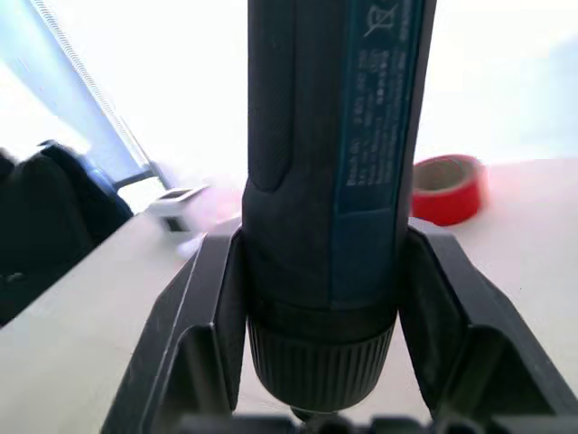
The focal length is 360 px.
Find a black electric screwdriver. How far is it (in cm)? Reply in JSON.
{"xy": [338, 65], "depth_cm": 5.7}
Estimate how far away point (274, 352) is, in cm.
8.4
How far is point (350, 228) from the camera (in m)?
0.066
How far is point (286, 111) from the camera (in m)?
0.061
